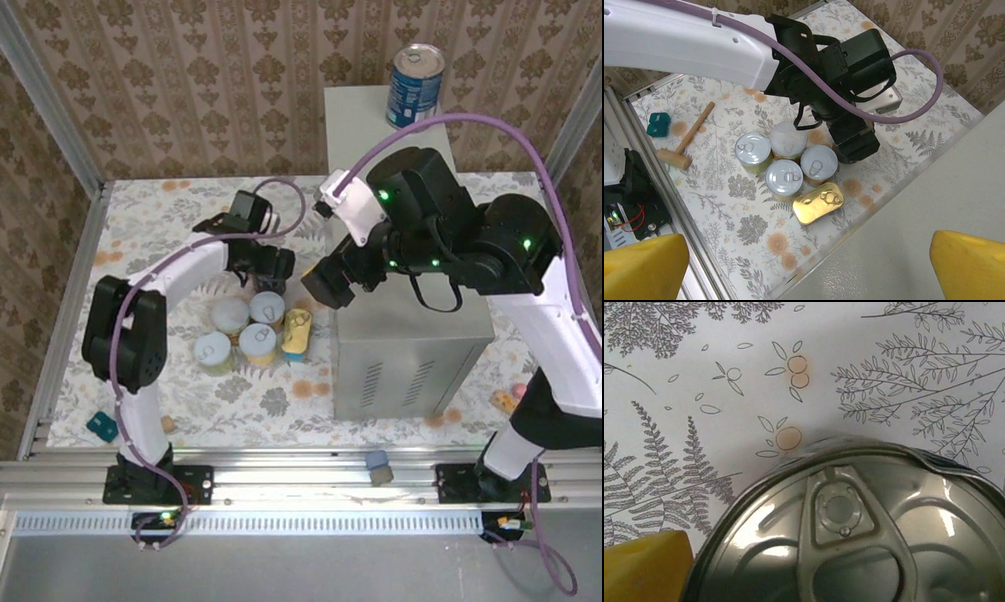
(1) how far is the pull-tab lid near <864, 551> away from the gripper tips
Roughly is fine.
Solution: 3 centimeters
